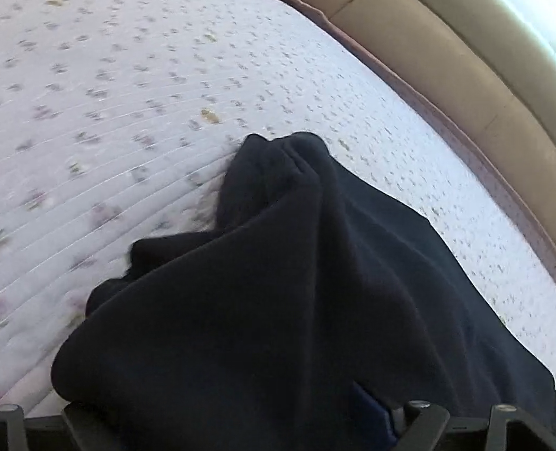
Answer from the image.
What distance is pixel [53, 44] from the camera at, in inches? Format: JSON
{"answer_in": 11.6}
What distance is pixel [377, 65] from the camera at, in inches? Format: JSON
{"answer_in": 50.6}
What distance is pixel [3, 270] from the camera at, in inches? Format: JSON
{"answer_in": 6.0}
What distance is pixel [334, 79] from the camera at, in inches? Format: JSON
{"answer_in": 31.8}
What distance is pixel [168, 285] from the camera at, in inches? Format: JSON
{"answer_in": 5.4}
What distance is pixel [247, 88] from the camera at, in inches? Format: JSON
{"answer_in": 18.5}
